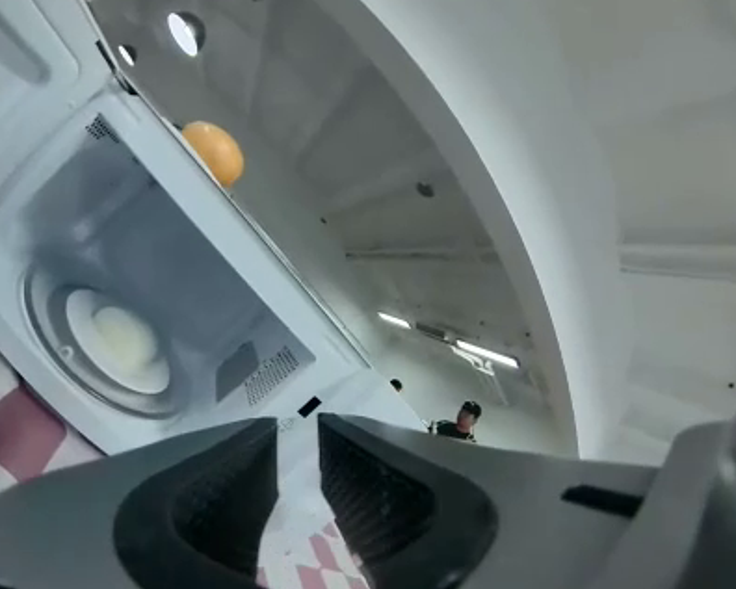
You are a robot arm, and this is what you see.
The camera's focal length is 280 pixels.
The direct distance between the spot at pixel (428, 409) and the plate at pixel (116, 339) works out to 5.58 metres.
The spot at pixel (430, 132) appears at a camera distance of 1.34 metres.
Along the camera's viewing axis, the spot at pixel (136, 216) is 0.33 metres out.
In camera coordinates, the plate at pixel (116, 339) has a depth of 0.22 metres.
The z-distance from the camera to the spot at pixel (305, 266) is 4.99 metres.
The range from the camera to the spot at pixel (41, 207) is 0.15 metres.
